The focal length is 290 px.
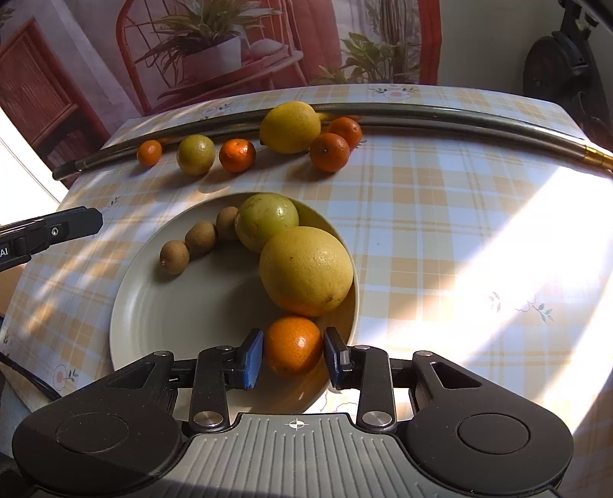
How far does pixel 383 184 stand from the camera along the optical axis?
9.75 inches

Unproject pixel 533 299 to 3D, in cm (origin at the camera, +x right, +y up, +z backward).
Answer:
(18.2, -2.4, -16.1)

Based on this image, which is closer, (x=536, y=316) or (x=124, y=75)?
(x=536, y=316)

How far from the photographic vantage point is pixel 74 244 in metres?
0.322

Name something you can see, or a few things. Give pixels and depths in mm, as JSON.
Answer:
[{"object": "big yellow citrus", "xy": [305, 270], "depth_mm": 156}]

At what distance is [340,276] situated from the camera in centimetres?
16.0

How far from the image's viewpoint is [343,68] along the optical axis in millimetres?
666

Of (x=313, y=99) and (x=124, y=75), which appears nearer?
(x=313, y=99)

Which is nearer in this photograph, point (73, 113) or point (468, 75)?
point (73, 113)

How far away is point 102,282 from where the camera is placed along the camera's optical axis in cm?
26.8

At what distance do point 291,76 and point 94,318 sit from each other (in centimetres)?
71.2

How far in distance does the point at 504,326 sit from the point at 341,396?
4.92 inches

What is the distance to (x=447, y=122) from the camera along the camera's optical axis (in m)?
0.252

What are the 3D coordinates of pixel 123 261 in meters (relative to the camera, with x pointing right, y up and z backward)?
(-0.188, 0.008, -0.275)

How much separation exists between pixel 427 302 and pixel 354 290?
0.060m

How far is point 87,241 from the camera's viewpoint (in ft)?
1.036

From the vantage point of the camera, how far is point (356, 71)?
0.676 m

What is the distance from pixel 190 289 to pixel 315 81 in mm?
713
